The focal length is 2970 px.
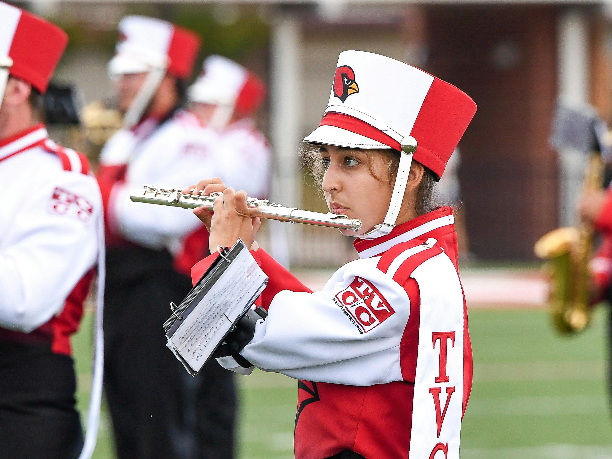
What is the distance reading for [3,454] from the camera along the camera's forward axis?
7927 mm

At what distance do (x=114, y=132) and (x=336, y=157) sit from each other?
8.88 meters

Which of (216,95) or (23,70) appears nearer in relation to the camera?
(23,70)

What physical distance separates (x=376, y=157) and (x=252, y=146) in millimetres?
11210

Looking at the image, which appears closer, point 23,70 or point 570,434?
point 23,70

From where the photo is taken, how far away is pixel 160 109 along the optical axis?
45.7 ft

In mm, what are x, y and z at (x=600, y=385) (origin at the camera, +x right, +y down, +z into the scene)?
(2540, 1345, 25545)

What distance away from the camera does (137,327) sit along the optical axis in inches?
509

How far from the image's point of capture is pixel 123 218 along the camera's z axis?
43.3 ft

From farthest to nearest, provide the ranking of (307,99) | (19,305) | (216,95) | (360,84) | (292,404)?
(307,99) > (292,404) > (216,95) > (19,305) > (360,84)

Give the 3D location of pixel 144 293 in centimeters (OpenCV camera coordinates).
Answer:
(-71, 28, 1308)

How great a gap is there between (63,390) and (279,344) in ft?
6.91

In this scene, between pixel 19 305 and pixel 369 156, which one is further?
pixel 19 305

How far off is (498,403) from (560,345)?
23.8 feet

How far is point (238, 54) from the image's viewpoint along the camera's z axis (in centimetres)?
6630

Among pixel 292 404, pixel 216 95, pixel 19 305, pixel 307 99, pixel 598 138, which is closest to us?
pixel 19 305

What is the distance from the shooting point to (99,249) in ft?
28.1

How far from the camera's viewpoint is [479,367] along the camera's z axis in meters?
27.3

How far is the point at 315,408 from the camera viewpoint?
6663mm

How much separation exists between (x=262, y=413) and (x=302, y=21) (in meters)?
49.8

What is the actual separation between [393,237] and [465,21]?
149ft

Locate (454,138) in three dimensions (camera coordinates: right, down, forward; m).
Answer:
(0.34, -0.21, 6.75)

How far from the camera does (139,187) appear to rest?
13.1 meters
